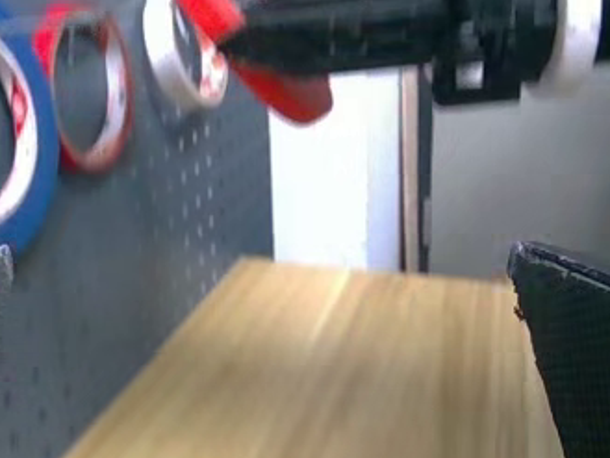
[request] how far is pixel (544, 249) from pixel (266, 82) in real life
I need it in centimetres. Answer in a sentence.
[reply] From pixel (266, 82) to pixel (544, 249) it is 18.3 centimetres.
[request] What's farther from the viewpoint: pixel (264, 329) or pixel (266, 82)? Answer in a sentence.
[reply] Between pixel (264, 329) and pixel (266, 82), the object deeper in the scene is pixel (264, 329).
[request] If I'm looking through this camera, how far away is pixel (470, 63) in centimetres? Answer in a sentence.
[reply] In camera coordinates, pixel (470, 63) has a depth of 25.8 centimetres.
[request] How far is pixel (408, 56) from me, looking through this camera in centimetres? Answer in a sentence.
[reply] The estimated depth of pixel (408, 56) from the camera is 26.2 centimetres.
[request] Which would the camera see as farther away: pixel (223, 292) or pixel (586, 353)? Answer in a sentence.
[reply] Measured from the camera, the farther of pixel (223, 292) and pixel (586, 353) is pixel (223, 292).
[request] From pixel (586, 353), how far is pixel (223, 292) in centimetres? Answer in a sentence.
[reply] Measured in 3D, the distance from pixel (586, 353) to pixel (223, 292) is 50.1 centimetres.
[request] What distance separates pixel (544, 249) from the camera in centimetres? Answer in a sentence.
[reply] The camera is separated from pixel (544, 249) by 10.5 centimetres.
